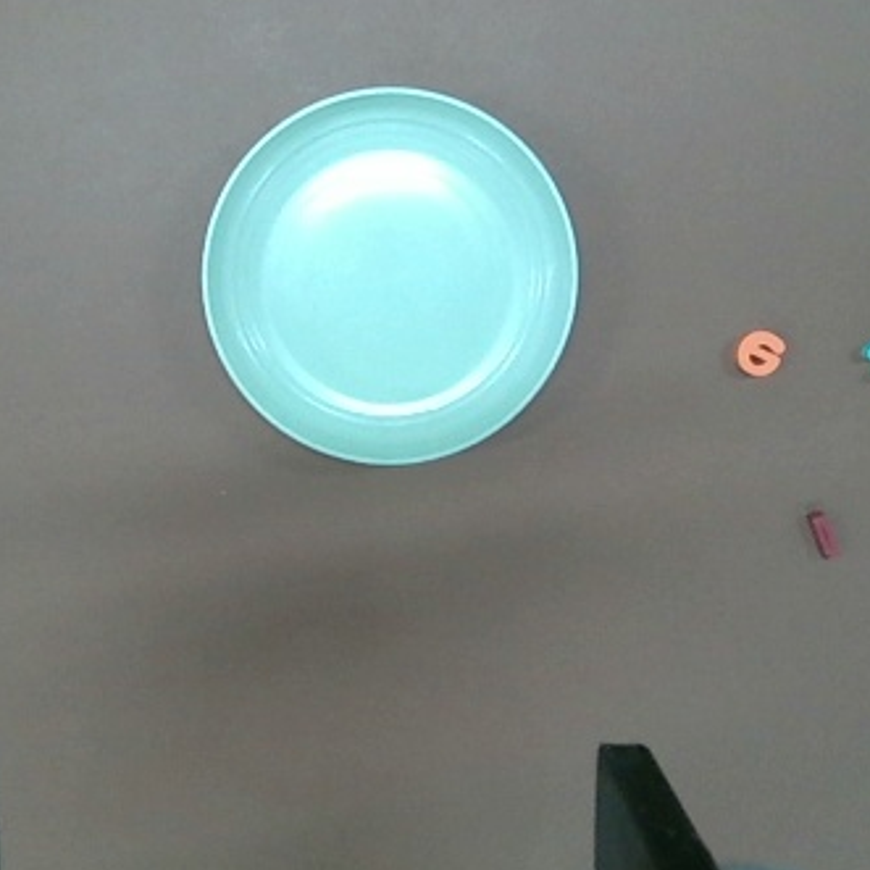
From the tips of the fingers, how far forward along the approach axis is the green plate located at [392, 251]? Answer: 0.399 m.
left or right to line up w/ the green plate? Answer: Right.
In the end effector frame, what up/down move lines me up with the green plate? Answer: 0.099 m up.
